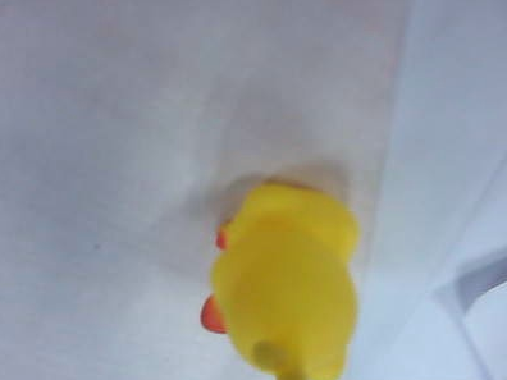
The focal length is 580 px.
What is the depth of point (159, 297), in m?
0.19
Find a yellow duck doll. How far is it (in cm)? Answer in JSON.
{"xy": [284, 302], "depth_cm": 13.2}
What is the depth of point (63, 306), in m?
0.19
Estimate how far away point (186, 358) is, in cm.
20.2
